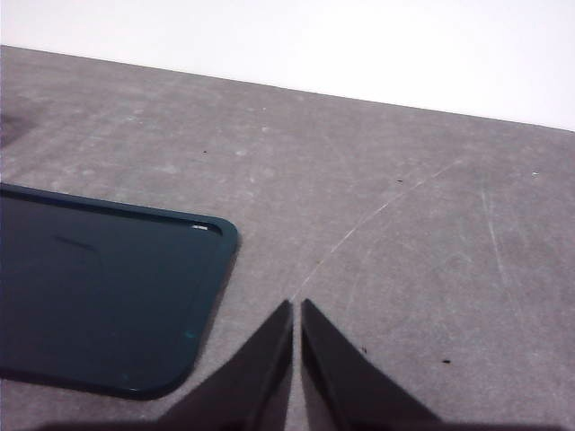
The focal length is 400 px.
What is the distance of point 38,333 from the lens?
23.5 cm

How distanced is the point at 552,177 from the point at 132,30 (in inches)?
26.54

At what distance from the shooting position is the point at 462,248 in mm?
367

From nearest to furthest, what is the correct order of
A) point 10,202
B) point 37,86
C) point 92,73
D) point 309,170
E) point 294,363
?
point 294,363
point 10,202
point 309,170
point 37,86
point 92,73

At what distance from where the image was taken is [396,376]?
0.239 meters

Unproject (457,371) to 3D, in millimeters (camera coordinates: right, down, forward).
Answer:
(101, 98, 253)

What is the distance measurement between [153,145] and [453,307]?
0.354m

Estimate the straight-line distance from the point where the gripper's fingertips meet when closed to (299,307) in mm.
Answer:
163

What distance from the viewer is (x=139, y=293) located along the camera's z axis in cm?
27.0

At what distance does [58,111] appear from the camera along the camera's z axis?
1.665ft

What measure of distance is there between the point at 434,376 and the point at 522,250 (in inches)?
7.52

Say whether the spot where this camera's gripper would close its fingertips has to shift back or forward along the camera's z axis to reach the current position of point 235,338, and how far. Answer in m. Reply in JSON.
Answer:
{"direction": "forward", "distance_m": 0.131}

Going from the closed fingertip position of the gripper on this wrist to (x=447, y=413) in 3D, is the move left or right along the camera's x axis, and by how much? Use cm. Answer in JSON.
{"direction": "right", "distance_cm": 8.5}

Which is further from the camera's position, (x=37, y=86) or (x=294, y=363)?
(x=37, y=86)

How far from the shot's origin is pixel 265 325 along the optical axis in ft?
0.334

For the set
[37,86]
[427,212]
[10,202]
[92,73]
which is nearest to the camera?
[10,202]

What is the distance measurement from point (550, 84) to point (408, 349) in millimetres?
605

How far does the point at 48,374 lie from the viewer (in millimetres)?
213

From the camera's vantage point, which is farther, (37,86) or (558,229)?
(37,86)

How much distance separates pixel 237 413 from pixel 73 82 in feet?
2.164

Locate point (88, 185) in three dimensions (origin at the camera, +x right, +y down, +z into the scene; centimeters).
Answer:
(-19.1, -2.7, 37.7)

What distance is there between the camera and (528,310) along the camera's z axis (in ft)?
1.013

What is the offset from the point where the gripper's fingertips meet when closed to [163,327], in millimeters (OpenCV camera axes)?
(-81, 40, 126)

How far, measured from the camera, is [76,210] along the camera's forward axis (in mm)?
337

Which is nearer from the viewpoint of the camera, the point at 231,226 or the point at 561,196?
the point at 231,226

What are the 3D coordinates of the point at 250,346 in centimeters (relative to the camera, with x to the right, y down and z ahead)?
(-1.0, 3.0, 9.1)
